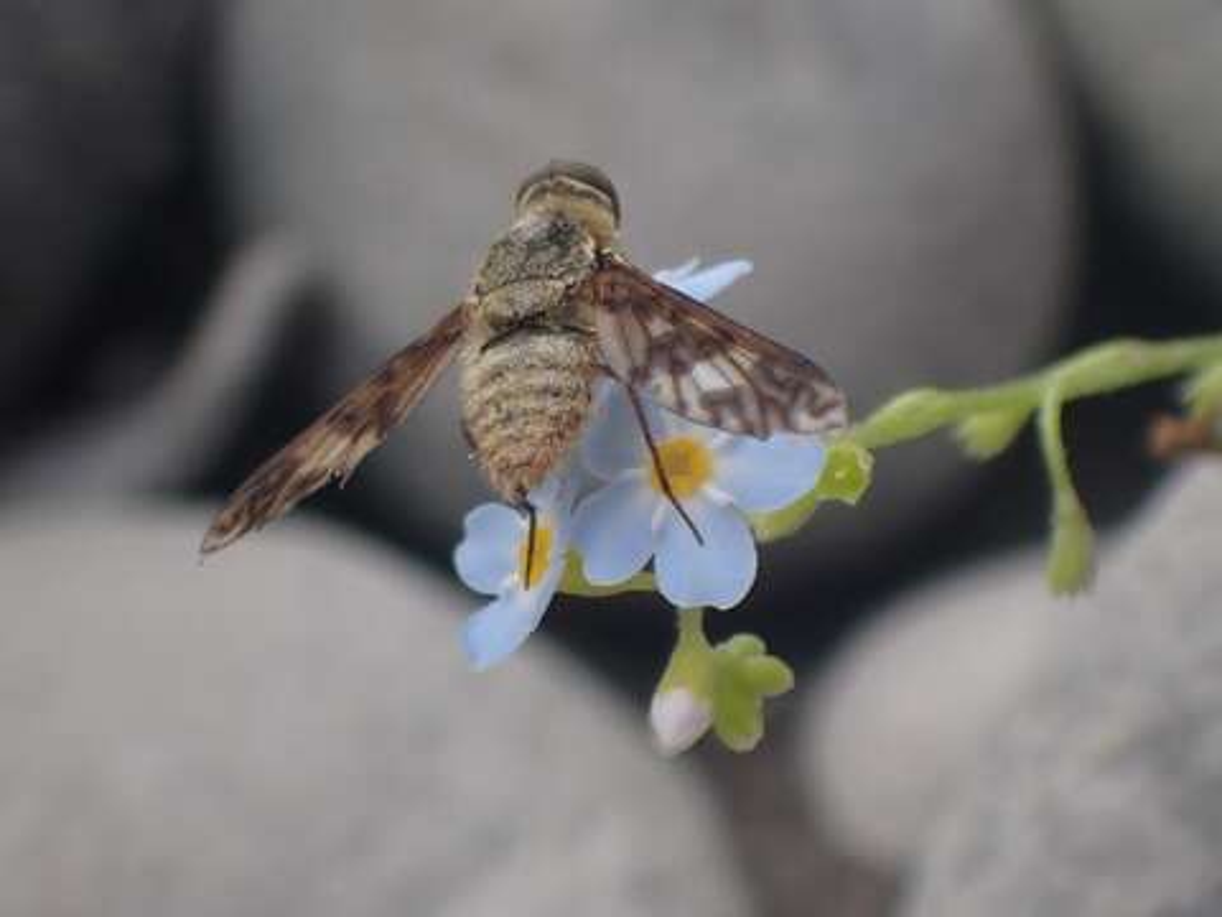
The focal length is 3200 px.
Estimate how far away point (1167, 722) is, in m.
0.147
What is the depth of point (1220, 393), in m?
0.118
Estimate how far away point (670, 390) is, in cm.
9.6
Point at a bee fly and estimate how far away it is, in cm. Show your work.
Position in the image: (553, 360)
Opposite edges: (212, 523), (808, 360)
Apparent span = sqrt((808 - 212)**2 + (523 - 360)**2) = 618 px
Real span ~ 2.0 cm
Depth = focal length * real span / apparent span = 3200 * 2.0 / 618 = 10.4 cm
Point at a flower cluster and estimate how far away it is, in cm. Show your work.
Position in the image: (635, 510)
Opposite edges: (467, 622), (818, 439)
Apparent span = sqrt((818 - 467)**2 + (622 - 439)**2) = 396 px
Real span ~ 1.2 cm
Depth = focal length * real span / apparent span = 3200 * 1.2 / 396 = 9.7 cm
